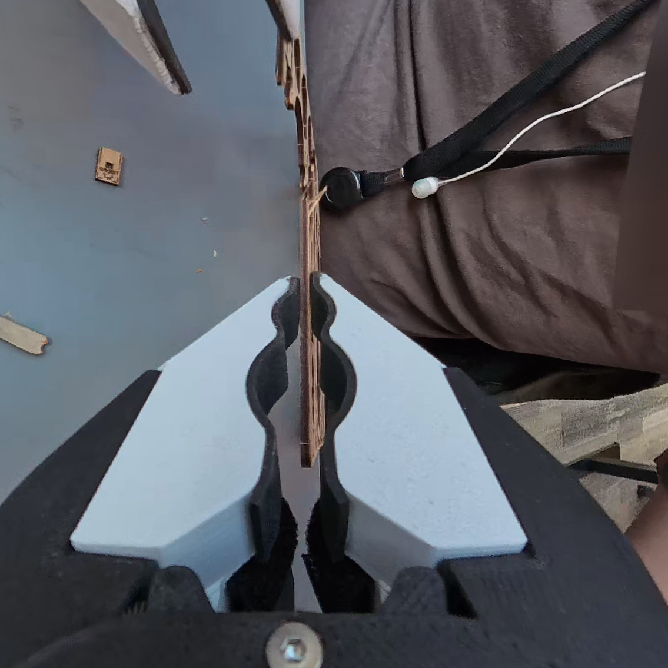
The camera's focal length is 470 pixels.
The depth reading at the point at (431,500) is seven centimetres.
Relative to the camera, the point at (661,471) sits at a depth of thirty-one centimetres.
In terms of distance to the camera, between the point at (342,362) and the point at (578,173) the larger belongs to the point at (578,173).
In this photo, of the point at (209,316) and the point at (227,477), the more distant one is the point at (209,316).
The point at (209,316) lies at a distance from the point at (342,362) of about sixteen centimetres.
